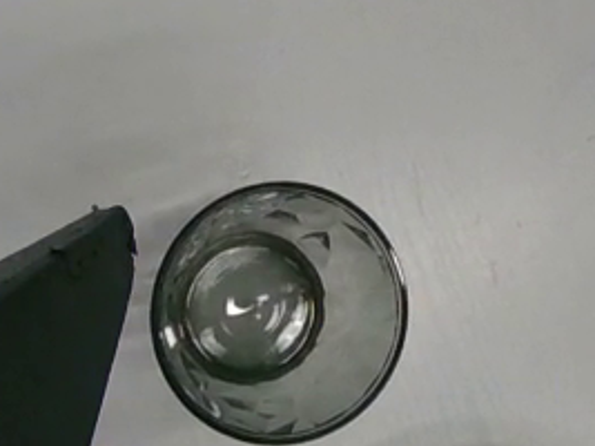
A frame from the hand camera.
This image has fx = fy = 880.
Question: Report the depth value at pixel column 431, row 279. Measure in centimetres.
Answer: 38.7

Question: camera to pixel column 520, row 168 distance pls
Measure in centimetres.
Answer: 39.9

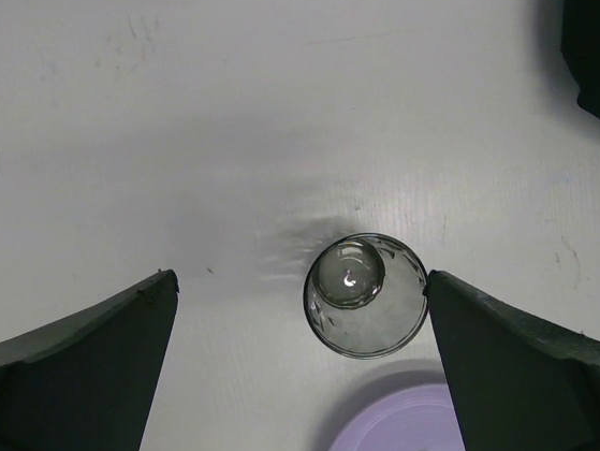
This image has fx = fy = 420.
Question: Report the depth value at pixel column 375, row 8. Measure in centimetres.
Answer: 34.3

Question: camera to pixel column 375, row 5 distance pls
Measure in centimetres.
Answer: 34.3

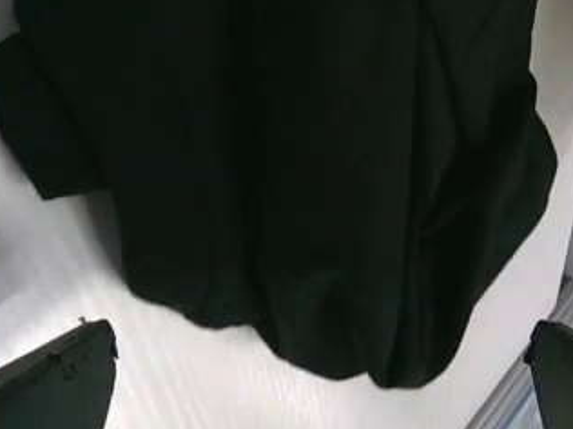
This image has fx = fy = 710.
Question: Report the depth value at pixel column 151, row 116. Measure in centimetres.
Answer: 14.1

Question: camera to pixel column 403, row 134 distance pls
Measure in centimetres.
Answer: 15.5

